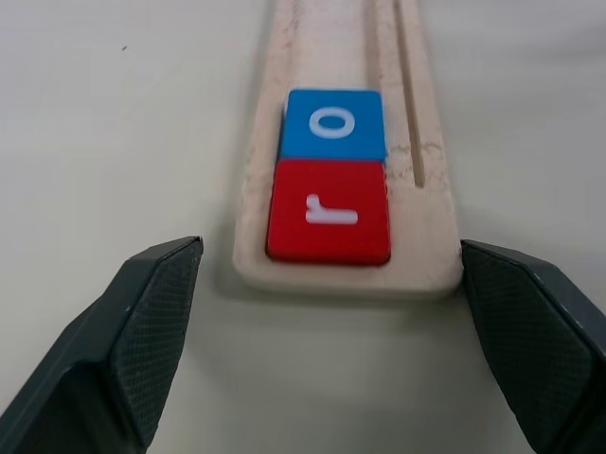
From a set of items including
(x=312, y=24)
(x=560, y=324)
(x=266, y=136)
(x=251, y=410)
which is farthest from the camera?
(x=312, y=24)

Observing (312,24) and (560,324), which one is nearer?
(560,324)

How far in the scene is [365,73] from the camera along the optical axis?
0.451 feet

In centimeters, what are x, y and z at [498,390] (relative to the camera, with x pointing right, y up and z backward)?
(4.7, -3.9, -8.9)

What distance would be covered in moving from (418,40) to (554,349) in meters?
0.124

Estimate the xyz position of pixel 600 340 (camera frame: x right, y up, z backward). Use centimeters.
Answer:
(4.7, -1.8, -5.9)

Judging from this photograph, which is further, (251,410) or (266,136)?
(266,136)

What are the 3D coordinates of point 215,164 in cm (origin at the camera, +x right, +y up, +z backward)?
(-2.9, 2.2, -12.5)

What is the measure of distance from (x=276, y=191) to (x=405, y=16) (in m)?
0.105

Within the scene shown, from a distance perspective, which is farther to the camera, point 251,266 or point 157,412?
point 251,266

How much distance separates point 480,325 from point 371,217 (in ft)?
0.118

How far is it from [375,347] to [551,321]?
4.1 centimetres

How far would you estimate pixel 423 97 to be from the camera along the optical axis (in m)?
0.127

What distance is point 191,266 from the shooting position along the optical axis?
0.087 m

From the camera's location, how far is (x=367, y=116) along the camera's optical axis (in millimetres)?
114

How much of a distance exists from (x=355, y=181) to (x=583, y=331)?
0.059m

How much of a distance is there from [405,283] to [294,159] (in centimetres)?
4.5

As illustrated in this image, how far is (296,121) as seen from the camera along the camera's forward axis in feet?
0.372

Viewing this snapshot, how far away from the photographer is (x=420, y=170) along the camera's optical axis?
0.112 m

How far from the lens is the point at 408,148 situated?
0.116m

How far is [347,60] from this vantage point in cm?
14.3

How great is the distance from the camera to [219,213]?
0.378 ft

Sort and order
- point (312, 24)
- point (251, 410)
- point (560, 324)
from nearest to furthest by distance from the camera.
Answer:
point (560, 324), point (251, 410), point (312, 24)
